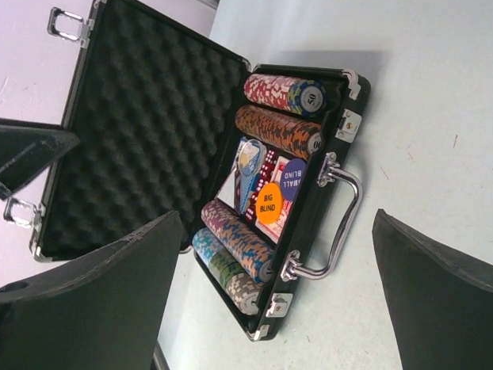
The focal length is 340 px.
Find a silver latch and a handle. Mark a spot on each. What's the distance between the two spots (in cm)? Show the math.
Silver latch: at (280, 303), depth: about 34.9 cm
Handle: at (294, 270), depth: about 34.0 cm
Gap across the image: about 3.9 cm
Depth gap = 34.9 - 34.0 = 0.9 cm
Straight-line distance = sqrt(gap across the image^2 + depth gap^2) = sqrt(3.9^2 + 0.9^2) = 4.0 cm
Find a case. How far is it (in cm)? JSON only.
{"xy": [156, 100], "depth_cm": 42.1}
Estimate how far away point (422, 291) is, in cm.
9.8
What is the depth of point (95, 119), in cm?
37.7
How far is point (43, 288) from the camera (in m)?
0.068
